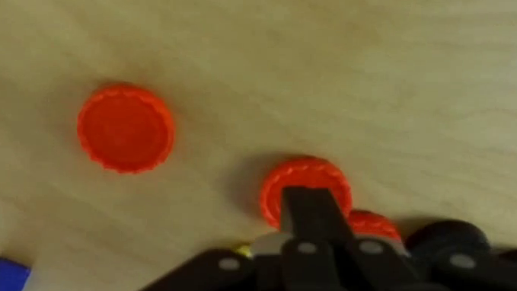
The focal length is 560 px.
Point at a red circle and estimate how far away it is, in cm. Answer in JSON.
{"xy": [126, 129], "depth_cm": 18.1}
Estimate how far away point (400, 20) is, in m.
0.16
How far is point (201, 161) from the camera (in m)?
0.19
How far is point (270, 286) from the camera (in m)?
0.12
